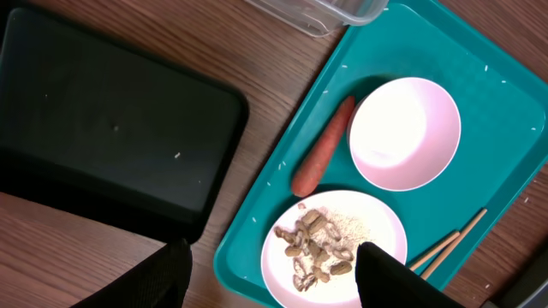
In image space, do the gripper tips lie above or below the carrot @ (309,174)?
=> below
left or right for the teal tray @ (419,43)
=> right
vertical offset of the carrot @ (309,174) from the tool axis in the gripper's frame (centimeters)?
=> 8.6 centimeters down
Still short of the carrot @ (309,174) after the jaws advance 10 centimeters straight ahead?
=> yes
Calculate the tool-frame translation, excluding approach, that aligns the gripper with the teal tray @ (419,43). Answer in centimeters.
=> 16.5 centimeters to the right; 4.8 centimeters up
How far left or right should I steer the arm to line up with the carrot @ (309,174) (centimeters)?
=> 3.9 centimeters to the right
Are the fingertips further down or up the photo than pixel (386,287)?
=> up
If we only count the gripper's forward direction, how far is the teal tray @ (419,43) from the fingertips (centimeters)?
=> about 26.6 centimeters
